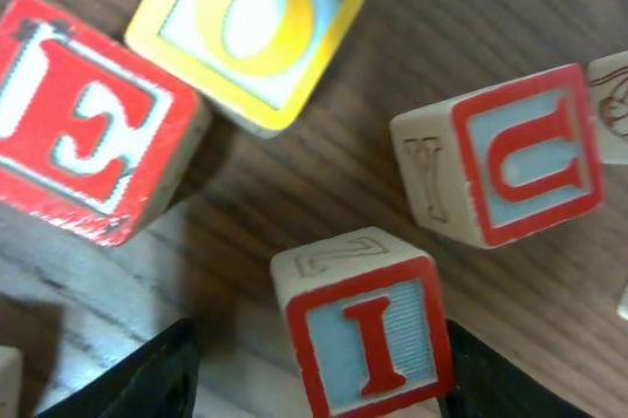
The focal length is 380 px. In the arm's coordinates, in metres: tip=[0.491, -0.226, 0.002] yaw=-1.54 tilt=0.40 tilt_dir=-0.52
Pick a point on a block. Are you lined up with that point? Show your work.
Block: at (75, 127)
Spot straight below the gripper: (307, 342)
Offset right in the image ≈ -0.042 m
Offset up in the image ≈ 0.049 m
Image right, in the arm's axes = (cos(yaw), sin(yaw)) = (cos(-1.54), sin(-1.54)) = (0.031, -1.000)
Image up, in the arm's axes = (-sin(yaw), cos(yaw)) = (1.000, 0.031)
Move = offset right * image right + offset up * image up = -0.042 * (0.031, -1.000) + 0.049 * (1.000, 0.031) = (0.048, 0.044) m
New position = tip + move = (0.491, -0.226) + (0.048, 0.044) = (0.539, -0.182) m
Distance to move = sqrt(0.048^2 + 0.044^2) = 0.065 m
Lined up (within 0.02 m)? 0.065 >= 0.02, so no
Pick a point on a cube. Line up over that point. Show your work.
Cube: at (356, 279)
Spot straight below the gripper: (307, 342)
Offset right in the image ≈ 0.005 m
Offset up in the image ≈ 0.023 m
Image right, in the arm's axes = (cos(yaw), sin(yaw)) = (cos(-1.54), sin(-1.54)) = (0.031, -1.000)
Image up, in the arm's axes = (-sin(yaw), cos(yaw)) = (1.000, 0.031)
Move = offset right * image right + offset up * image up = 0.005 * (0.031, -1.000) + 0.023 * (1.000, 0.031) = (0.023, -0.004) m
New position = tip + move = (0.491, -0.226) + (0.023, -0.004) = (0.514, -0.230) m
Distance to move = sqrt(0.023^2 + (-0.004)^2) = 0.023 m
Lined up before the move (within 0.02 m)? 0.023 >= 0.02, so no
